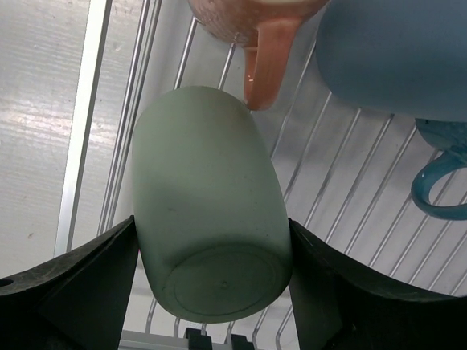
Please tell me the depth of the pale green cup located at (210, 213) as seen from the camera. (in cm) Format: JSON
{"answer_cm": 11}

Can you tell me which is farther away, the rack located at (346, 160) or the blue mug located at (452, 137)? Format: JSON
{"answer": "rack"}

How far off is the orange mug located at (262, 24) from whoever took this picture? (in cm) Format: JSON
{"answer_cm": 11}

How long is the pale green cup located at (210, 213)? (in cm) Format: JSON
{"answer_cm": 11}

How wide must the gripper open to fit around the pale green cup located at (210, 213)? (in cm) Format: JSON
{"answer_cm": 6}

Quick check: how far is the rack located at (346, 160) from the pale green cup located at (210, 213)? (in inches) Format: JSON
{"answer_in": 8}

